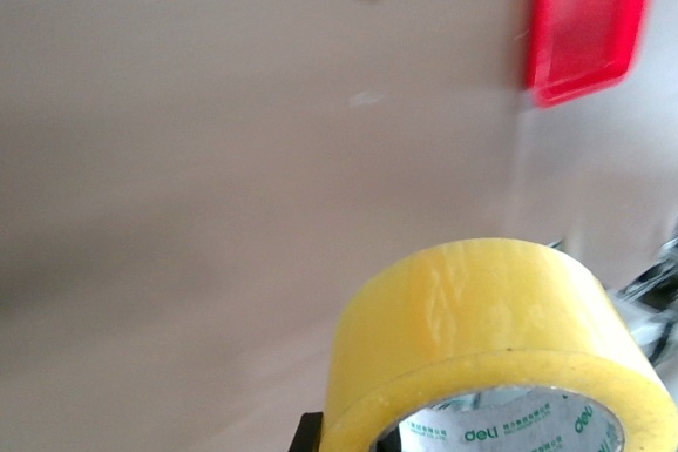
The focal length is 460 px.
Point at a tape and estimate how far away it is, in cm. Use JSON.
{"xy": [486, 346], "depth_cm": 11.3}
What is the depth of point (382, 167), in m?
0.61
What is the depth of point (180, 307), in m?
0.53
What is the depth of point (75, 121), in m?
0.39
